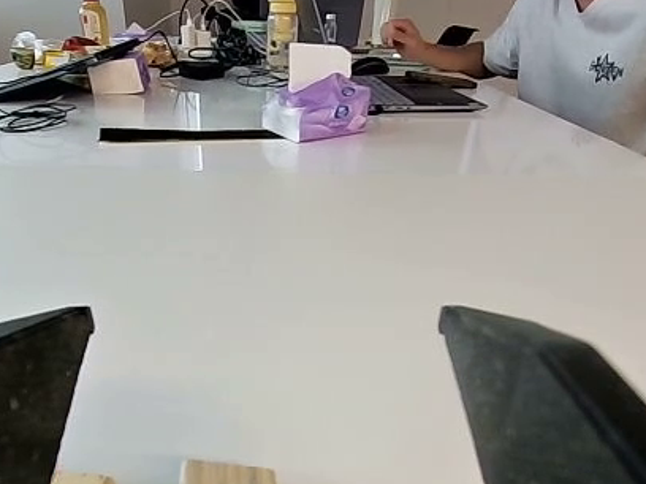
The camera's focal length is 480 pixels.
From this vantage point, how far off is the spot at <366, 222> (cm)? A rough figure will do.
41 cm.
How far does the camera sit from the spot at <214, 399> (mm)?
221 mm.
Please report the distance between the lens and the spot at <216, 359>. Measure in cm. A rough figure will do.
25 cm.
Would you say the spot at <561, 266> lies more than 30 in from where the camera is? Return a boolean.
False
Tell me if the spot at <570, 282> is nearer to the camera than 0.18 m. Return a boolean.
False
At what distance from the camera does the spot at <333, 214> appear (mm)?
429 mm.
